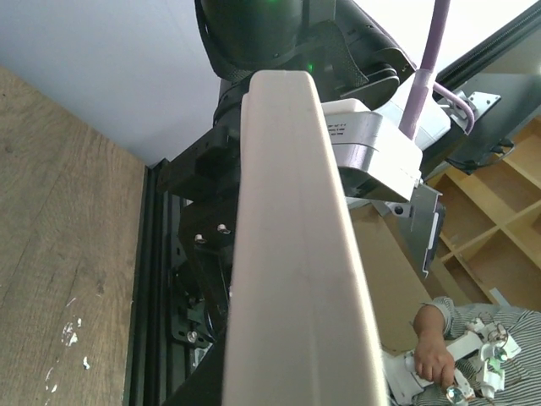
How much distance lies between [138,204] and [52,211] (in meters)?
0.15

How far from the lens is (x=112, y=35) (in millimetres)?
543

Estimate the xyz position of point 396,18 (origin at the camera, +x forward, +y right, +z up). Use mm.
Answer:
(628, 234, 360)

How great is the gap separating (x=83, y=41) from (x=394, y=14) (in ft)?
1.83

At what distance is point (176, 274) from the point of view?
50.5 cm

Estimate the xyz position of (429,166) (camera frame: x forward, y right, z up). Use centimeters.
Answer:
(46.8, 22.1, 5.6)

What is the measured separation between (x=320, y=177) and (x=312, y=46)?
170mm

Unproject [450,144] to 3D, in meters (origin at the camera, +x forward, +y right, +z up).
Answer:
(0.440, 0.237, 0.082)

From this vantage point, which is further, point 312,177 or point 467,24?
point 467,24

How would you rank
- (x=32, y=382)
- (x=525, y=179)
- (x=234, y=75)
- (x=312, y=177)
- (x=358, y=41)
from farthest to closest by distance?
(x=525, y=179) → (x=32, y=382) → (x=358, y=41) → (x=234, y=75) → (x=312, y=177)

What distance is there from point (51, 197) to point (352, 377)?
48.1cm

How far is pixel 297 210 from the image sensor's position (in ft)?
0.22

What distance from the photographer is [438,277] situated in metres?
3.24

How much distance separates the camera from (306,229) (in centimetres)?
6.3

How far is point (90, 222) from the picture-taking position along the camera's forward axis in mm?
450

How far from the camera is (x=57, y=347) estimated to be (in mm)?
322

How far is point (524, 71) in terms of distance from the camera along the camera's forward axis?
2.389 feet

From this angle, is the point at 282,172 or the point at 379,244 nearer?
the point at 282,172

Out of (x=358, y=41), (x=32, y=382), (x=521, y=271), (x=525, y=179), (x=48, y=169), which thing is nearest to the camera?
(x=358, y=41)

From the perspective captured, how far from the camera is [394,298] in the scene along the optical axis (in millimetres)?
2917

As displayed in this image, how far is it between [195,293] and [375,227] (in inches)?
122.32

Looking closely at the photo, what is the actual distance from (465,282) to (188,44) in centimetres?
343.9

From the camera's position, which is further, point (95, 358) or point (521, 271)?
point (521, 271)
